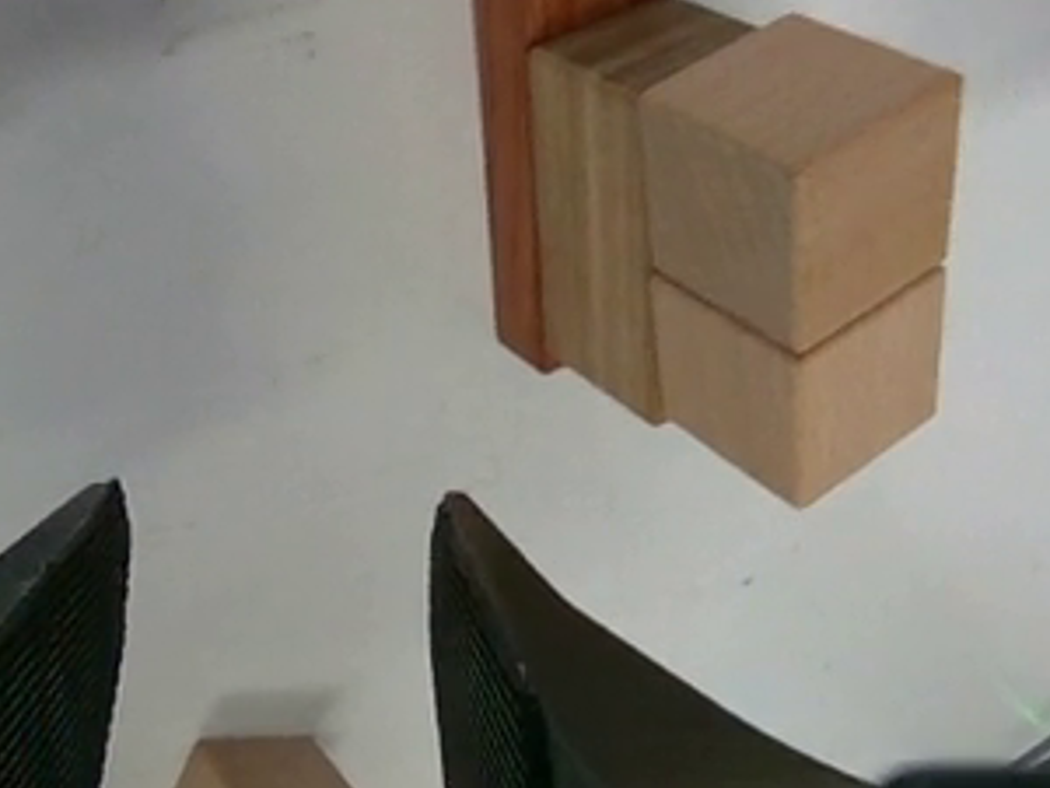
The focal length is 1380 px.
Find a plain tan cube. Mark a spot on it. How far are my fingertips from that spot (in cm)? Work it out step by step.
Where the fingertips would meet: at (269, 511), depth ≈ 14.9 cm
Plain tan cube: at (799, 148), depth ≈ 17.1 cm
Ahead = object depth - fingertip depth = 17.1 - 14.9 = 2.2 cm
Right of the fingertips ≈ 6.5 cm
Down from the fingertips ≈ -4.3 cm
Total distance = sqrt(ahead^2 + right^2 + down^2) = sqrt(2.2^2 + 6.5^2 + (-4.3)^2) = 8.1 cm
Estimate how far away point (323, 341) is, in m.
0.239
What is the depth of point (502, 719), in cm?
8.7
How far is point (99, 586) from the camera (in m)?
0.128
